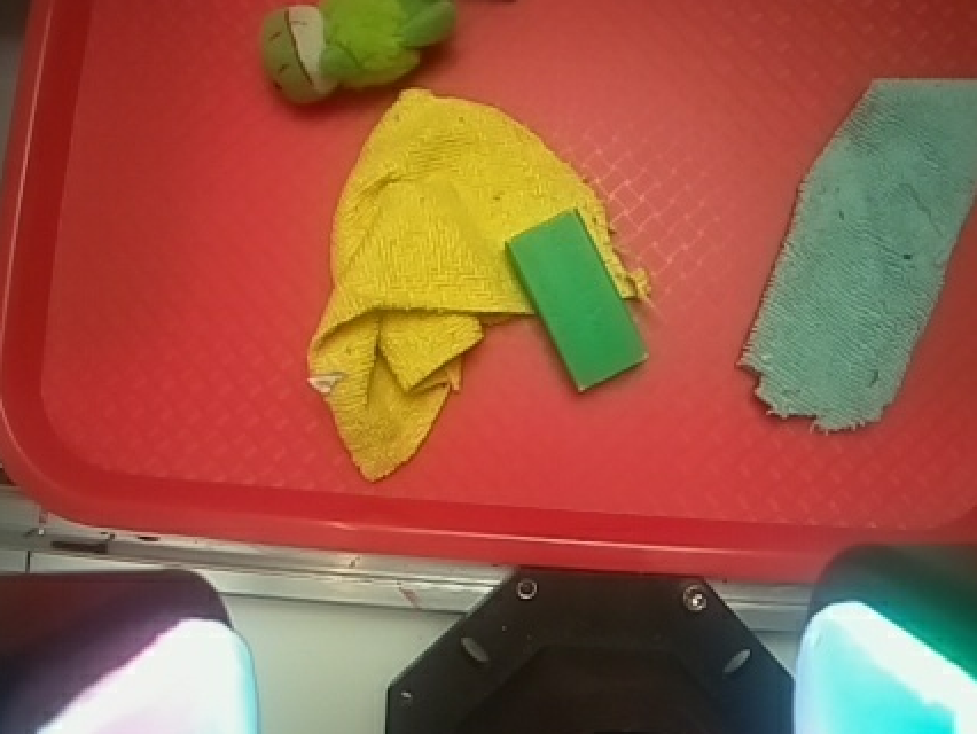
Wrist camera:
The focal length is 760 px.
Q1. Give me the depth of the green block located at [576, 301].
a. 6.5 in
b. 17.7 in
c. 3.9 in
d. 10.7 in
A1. d. 10.7 in

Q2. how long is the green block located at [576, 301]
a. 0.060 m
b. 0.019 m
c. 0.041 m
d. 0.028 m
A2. a. 0.060 m

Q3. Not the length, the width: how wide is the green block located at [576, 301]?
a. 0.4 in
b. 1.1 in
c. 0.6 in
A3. b. 1.1 in

